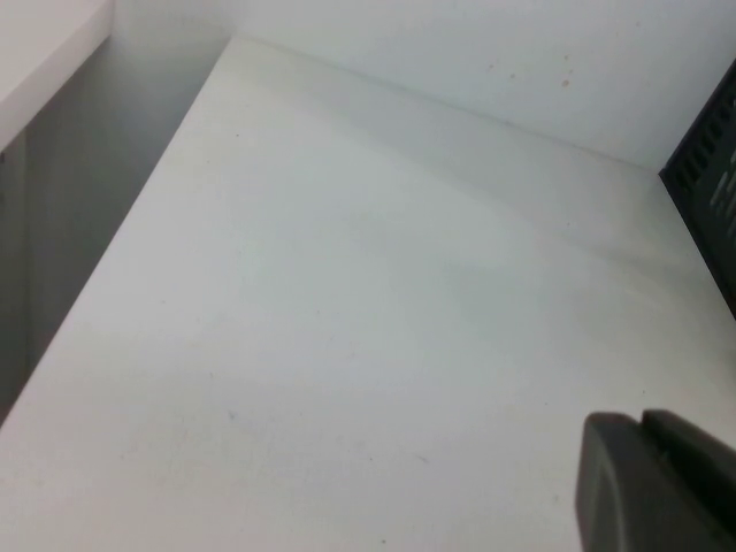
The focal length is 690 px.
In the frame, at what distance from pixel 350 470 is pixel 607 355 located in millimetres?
220

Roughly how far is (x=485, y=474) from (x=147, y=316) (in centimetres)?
18.8

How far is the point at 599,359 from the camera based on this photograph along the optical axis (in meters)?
0.452

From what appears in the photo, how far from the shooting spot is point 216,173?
0.485 metres

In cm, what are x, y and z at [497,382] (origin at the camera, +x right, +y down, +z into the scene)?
(7.7, 5.6, 40.3)

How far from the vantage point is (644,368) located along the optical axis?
46.0 cm

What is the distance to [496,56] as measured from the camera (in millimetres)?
716

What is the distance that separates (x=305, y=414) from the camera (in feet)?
1.111

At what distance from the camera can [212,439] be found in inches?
12.20

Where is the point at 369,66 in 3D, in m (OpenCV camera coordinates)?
(0.006, -0.231, 0.732)

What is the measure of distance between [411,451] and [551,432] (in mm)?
90

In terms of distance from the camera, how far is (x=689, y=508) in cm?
8.1

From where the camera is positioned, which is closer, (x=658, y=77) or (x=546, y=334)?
(x=546, y=334)

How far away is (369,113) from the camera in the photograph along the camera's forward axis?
64.2 cm

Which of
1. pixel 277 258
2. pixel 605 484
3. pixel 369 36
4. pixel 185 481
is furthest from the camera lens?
pixel 369 36

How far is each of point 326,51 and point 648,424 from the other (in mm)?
681

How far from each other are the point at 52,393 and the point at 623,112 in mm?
647

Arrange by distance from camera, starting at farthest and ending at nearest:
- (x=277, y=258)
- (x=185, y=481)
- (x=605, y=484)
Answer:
1. (x=277, y=258)
2. (x=185, y=481)
3. (x=605, y=484)

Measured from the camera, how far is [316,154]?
55.1cm

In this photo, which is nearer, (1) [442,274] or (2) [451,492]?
(2) [451,492]

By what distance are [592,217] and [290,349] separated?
0.353 meters

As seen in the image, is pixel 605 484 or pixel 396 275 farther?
pixel 396 275

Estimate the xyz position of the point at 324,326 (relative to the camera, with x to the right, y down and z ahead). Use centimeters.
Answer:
(-2.2, 2.3, 39.3)
